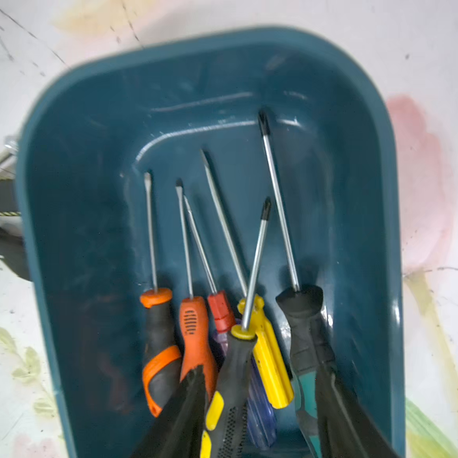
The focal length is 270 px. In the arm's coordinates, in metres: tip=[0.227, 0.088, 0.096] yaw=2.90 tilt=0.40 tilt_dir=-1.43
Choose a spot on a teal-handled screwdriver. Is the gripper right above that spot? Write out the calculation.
Teal-handled screwdriver: pixel (299, 301)
Going straight down, the gripper lands at: (279, 300)
Error right in the image ≈ 0.013 m
Error up in the image ≈ 0.008 m
Image right, in the arm's axes = (cos(yaw), sin(yaw)) = (cos(2.90), sin(2.90)) = (-0.971, 0.239)
Image up, in the arm's axes = (-sin(yaw), cos(yaw)) = (-0.239, -0.971)
Move = error right * image right + error up * image up = 0.013 * (-0.971, 0.239) + 0.008 * (-0.239, -0.971) = (-0.015, -0.005) m
New position = tip + move = (0.227, 0.088) + (-0.015, -0.005) = (0.212, 0.083) m
Length of the move = sqrt((-0.015)^2 + (-0.005)^2) = 0.016 m
Lined up (within 0.02 m)? 0.016 < 0.02, so yes
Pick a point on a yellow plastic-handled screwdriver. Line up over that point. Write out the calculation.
Yellow plastic-handled screwdriver: pixel (267, 355)
Going straight down, the gripper lands at: (279, 300)
Error right in the image ≈ -0.006 m
Error up in the image ≈ -0.030 m
Image right, in the arm's axes = (cos(yaw), sin(yaw)) = (cos(2.90), sin(2.90)) = (-0.971, 0.239)
Image up, in the arm's axes = (-sin(yaw), cos(yaw)) = (-0.239, -0.971)
Move = error right * image right + error up * image up = -0.006 * (-0.971, 0.239) + (-0.030) * (-0.239, -0.971) = (0.013, 0.028) m
New position = tip + move = (0.227, 0.088) + (0.013, 0.028) = (0.240, 0.116) m
Length of the move = sqrt(0.013^2 + 0.028^2) = 0.031 m
Lined up before the move (within 0.02 m)? 0.031 >= 0.02, so no
